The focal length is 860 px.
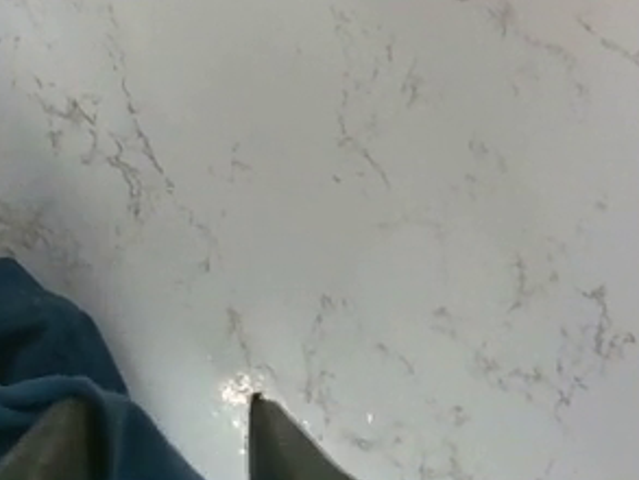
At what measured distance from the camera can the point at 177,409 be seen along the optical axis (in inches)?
10.79

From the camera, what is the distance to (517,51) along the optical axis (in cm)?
31.0

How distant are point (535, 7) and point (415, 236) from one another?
9.0cm

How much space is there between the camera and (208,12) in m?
0.288

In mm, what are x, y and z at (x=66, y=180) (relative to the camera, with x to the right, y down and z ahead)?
(-83, -20, 273)

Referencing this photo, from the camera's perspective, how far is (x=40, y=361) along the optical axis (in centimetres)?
25.2

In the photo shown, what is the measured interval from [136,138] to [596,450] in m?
0.188

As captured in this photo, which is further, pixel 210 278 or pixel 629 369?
pixel 629 369

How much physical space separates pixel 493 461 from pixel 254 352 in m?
0.090

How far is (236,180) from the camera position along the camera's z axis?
285mm

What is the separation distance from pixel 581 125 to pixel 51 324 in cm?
19.1

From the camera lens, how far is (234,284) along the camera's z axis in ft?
0.924

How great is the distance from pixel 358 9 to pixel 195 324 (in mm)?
119

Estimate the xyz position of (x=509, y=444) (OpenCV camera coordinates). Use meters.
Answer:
(0.063, 0.069, 0.297)

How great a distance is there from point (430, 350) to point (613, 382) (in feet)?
0.214

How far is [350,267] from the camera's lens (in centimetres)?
29.1

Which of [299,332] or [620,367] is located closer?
[299,332]

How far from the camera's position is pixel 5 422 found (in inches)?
7.94

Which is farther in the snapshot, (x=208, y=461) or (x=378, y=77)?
(x=378, y=77)

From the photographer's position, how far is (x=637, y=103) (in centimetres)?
31.7

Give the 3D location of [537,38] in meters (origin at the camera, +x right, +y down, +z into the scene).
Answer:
(0.073, -0.068, 0.312)
